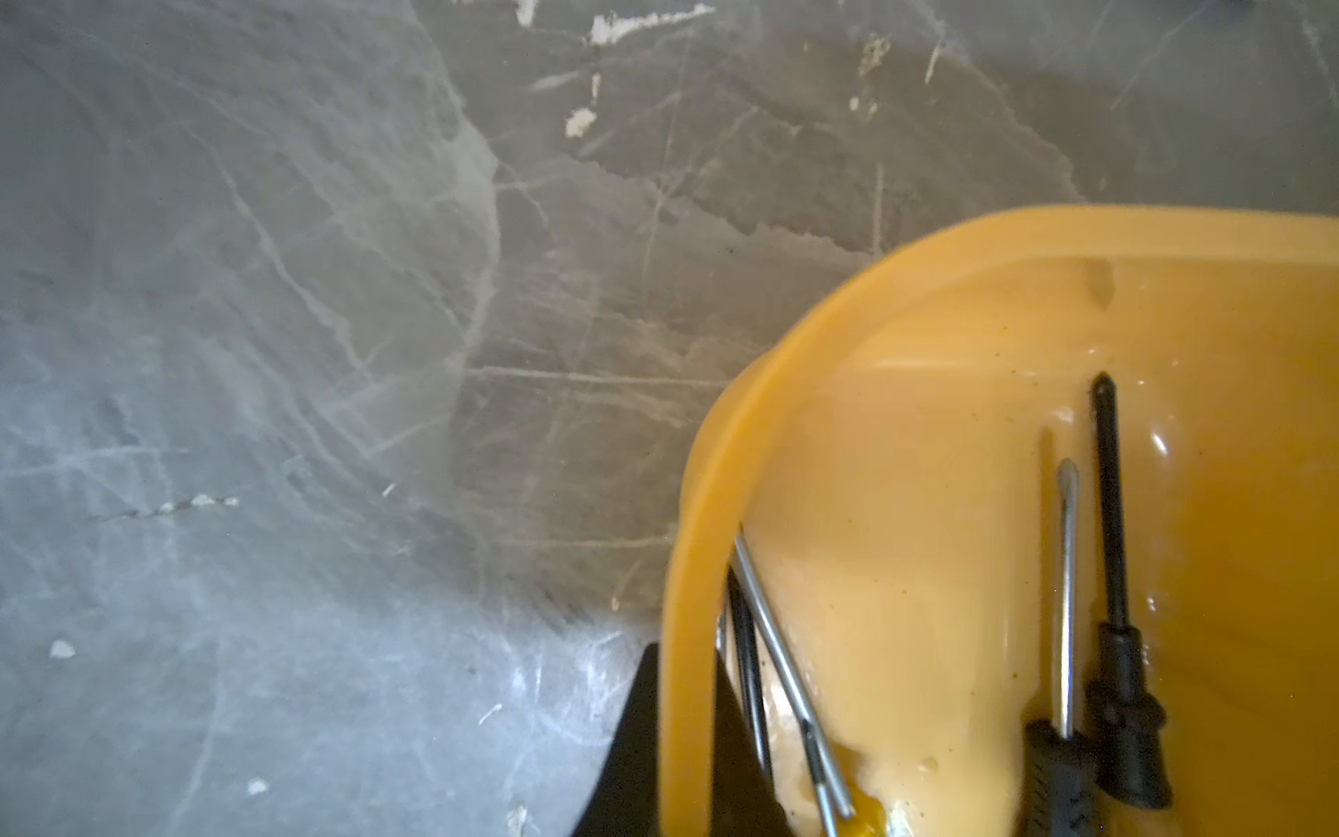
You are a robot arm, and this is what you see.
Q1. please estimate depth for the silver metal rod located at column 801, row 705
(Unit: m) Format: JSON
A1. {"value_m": 0.114}

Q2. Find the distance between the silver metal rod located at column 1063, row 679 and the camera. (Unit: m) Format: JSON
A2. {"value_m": 0.126}

